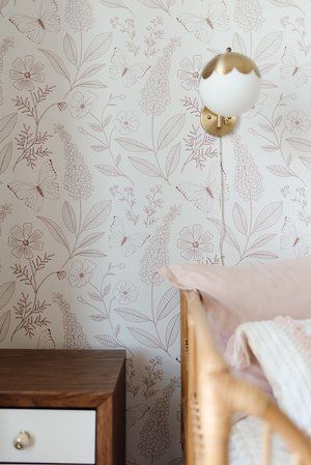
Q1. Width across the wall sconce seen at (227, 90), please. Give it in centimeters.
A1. 18.0

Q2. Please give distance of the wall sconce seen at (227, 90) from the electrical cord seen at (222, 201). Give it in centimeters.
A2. 45.7

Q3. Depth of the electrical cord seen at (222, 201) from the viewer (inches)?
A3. 112.3

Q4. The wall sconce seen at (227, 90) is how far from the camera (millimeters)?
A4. 2531

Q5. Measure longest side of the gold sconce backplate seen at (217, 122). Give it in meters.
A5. 0.113

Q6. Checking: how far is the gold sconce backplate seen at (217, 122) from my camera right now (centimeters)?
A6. 281.8

